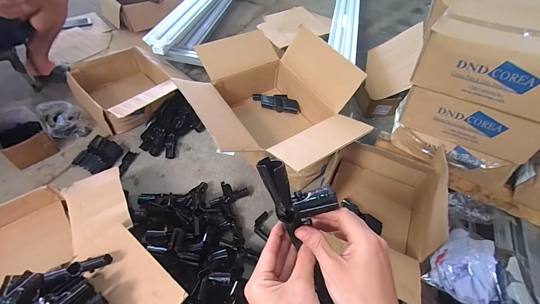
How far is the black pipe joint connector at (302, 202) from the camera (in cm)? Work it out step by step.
Opposite edges: (256, 168), (301, 243)
Real size ≈ 10.4 cm
Apparent size = √((301 − 256)² + (243 − 168)²) = 87 px
Focal length ≈ 270 px
Depth = focal length × real size / apparent size = 270 × 10.4 / 87 = 32.3 cm
